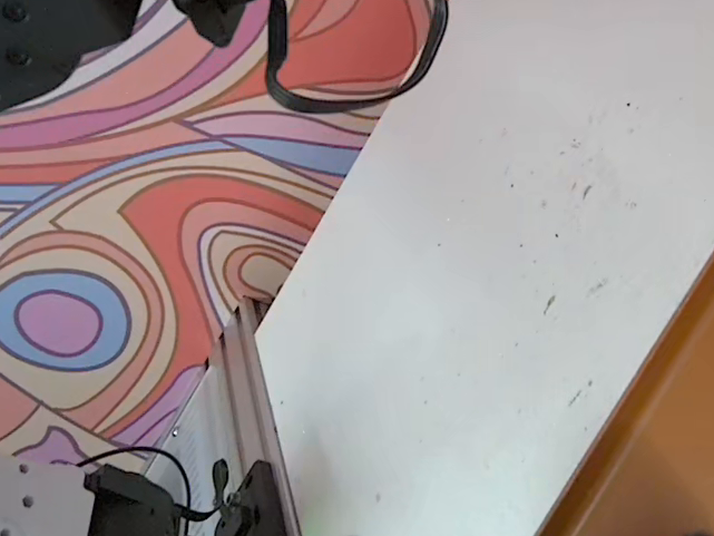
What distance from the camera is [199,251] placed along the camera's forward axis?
2.541 feet

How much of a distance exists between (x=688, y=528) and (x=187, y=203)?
0.560m

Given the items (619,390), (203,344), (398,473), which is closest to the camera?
(619,390)

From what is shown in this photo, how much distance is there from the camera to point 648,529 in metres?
0.310

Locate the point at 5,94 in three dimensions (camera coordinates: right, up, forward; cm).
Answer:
(-10.3, 5.1, 24.8)

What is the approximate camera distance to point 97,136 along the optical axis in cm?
70.4

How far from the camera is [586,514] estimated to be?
1.121ft

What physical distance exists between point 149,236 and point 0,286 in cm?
12.5

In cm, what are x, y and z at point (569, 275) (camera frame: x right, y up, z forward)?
(11.9, -0.4, 40.5)

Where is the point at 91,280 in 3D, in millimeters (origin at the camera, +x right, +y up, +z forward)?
(-233, -3, 764)

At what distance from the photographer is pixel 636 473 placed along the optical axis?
0.324m

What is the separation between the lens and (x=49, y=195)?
71.9 centimetres

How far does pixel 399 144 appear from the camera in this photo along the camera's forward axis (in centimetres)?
63.5

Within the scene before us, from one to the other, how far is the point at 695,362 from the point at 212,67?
0.515 meters

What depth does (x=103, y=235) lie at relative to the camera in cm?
74.5

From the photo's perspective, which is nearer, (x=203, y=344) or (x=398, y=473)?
(x=398, y=473)

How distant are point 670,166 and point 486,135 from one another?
18.1 centimetres

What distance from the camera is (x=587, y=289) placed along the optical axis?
38.9 centimetres

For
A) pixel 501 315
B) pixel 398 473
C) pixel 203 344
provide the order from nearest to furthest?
pixel 501 315 < pixel 398 473 < pixel 203 344

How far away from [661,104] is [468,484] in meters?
0.221

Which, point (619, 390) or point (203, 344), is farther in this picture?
point (203, 344)

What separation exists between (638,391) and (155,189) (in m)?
0.525
